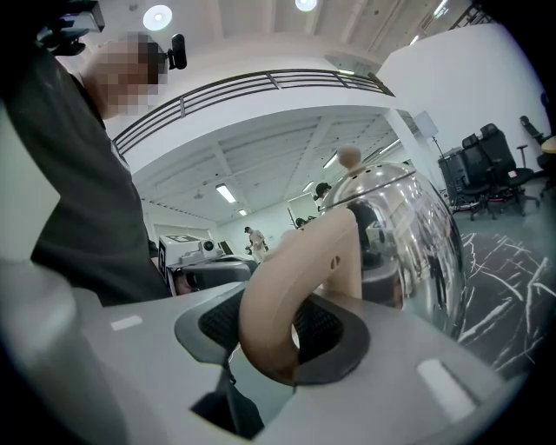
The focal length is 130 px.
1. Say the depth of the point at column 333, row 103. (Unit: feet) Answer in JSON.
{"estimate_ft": 4.9}
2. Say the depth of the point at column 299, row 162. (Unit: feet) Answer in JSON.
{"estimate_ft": 12.1}
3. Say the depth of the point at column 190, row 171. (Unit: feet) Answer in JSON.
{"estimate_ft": 6.8}
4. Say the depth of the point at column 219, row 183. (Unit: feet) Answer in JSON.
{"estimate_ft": 9.5}
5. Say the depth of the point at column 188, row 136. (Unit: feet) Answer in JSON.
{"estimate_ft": 4.1}
